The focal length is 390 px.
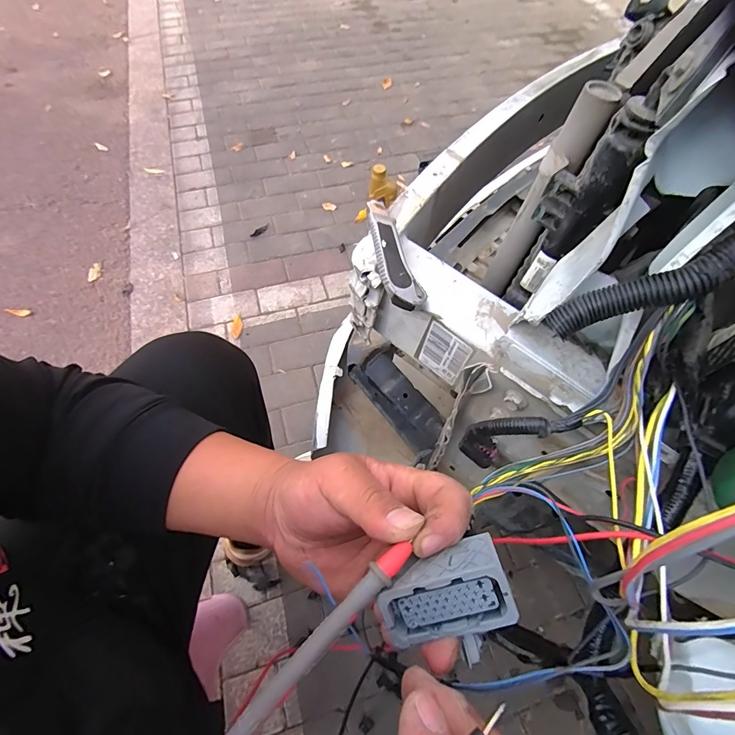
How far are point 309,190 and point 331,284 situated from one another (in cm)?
43.6

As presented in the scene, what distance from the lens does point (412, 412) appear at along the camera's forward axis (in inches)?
23.26

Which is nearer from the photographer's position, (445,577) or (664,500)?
(445,577)

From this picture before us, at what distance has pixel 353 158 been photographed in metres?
1.459

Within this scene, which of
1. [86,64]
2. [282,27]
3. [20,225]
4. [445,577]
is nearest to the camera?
[445,577]

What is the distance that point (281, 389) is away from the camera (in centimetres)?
100.1

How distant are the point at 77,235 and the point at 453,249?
3.931 ft

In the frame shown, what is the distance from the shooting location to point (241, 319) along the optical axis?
109.1 centimetres

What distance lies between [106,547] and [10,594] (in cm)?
15.3

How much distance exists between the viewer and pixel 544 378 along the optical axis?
32.0 centimetres

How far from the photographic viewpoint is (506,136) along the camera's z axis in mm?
576

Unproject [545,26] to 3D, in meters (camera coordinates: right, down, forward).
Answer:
(0.936, -1.796, 2.039)

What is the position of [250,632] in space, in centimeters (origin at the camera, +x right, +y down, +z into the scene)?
(-22.4, 50.8, 74.2)

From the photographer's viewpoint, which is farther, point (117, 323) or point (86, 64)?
point (86, 64)

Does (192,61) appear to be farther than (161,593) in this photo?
Yes

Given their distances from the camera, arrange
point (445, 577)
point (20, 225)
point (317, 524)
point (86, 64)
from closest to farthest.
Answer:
point (445, 577), point (317, 524), point (20, 225), point (86, 64)

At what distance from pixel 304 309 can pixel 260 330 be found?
13.9 cm

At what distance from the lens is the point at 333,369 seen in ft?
2.227

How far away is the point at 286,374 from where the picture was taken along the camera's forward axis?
101.4cm

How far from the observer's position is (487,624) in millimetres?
193

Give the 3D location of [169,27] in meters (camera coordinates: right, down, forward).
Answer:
(-0.985, -1.690, 1.922)

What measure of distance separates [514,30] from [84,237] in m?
2.279

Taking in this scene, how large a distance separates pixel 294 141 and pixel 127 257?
2.540 feet
